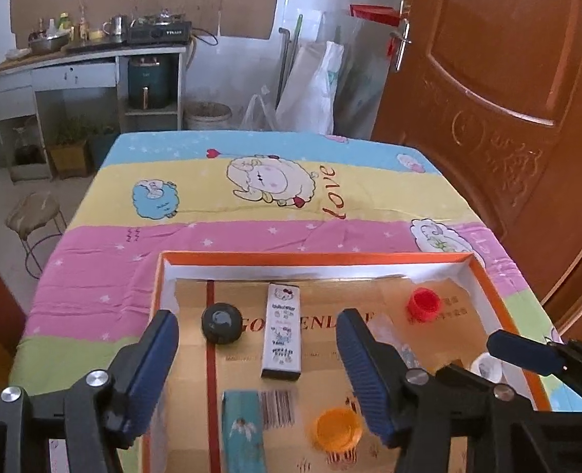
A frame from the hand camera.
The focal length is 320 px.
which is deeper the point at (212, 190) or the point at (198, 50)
the point at (198, 50)
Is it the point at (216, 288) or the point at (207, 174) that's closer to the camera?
the point at (216, 288)
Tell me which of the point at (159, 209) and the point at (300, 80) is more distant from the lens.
the point at (300, 80)
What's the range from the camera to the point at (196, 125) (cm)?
169.3 cm
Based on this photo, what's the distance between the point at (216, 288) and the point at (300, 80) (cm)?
141.9 cm
